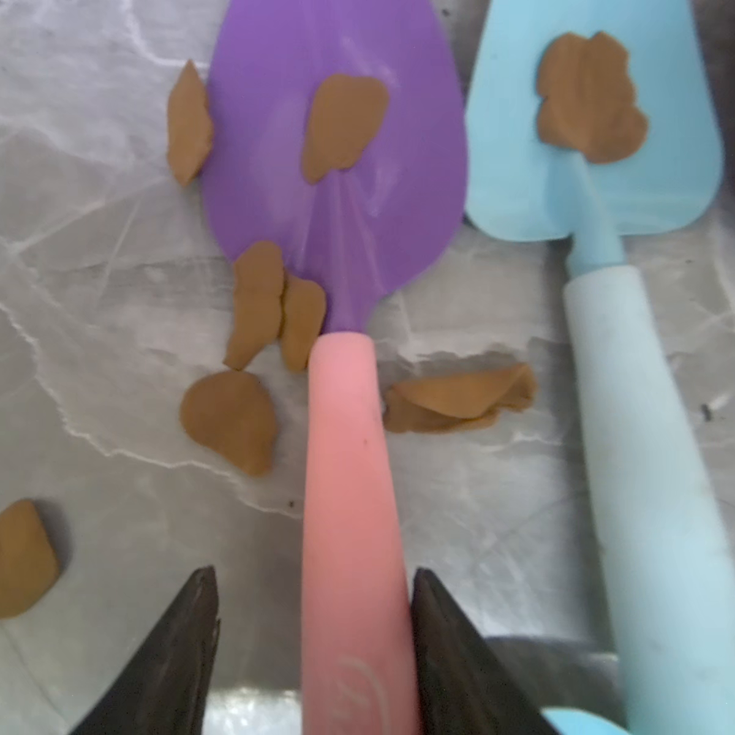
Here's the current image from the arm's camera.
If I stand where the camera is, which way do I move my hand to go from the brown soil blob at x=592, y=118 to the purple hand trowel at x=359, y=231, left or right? Left
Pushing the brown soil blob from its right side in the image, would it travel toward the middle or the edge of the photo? The middle
